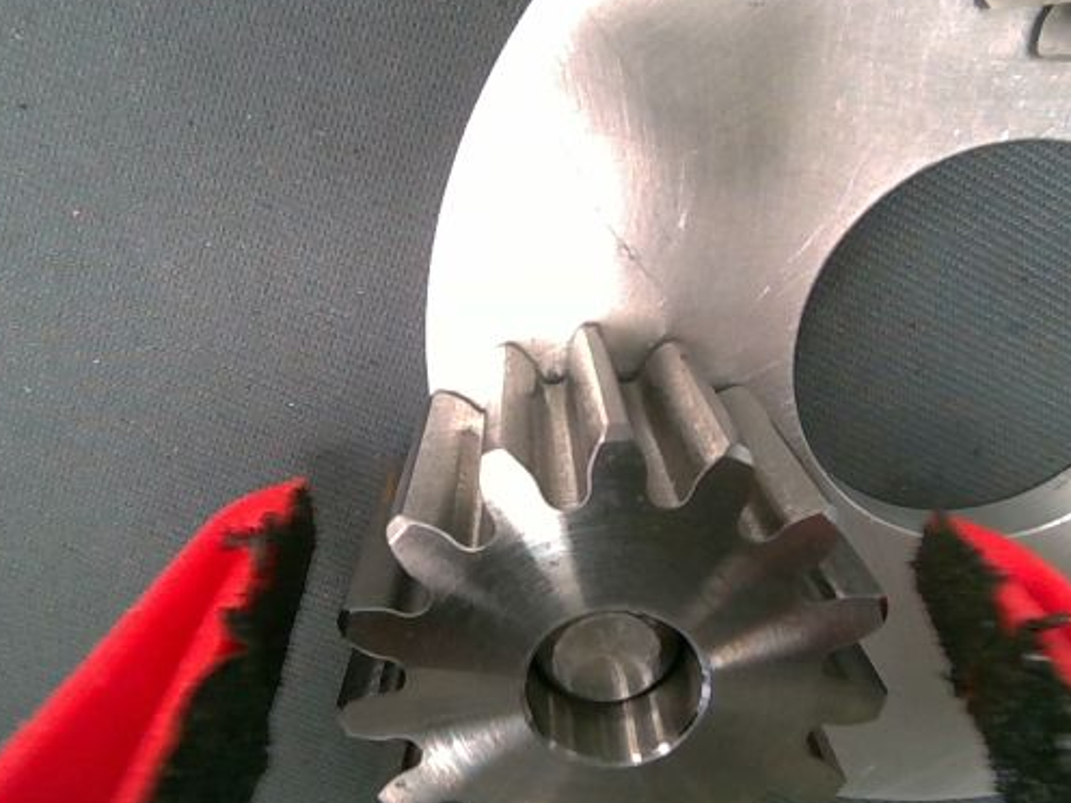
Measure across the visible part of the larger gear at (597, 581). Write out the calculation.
True span: about 4.6 cm
Edges: (355, 581), (871, 581)
Apparent span = 871 - 355 = 516 px
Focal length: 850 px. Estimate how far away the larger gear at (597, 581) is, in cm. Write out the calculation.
Distance from the camera = focal length * true span / apparent span = 850 * 4.6 / 516 = 7.6 cm
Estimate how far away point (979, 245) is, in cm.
10.4
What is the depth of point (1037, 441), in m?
0.113
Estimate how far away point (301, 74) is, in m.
0.097
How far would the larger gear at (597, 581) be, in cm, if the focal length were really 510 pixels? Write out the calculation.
Distance from the camera = focal length * true span / apparent span = 510 * 4.6 / 516 = 4.5 cm
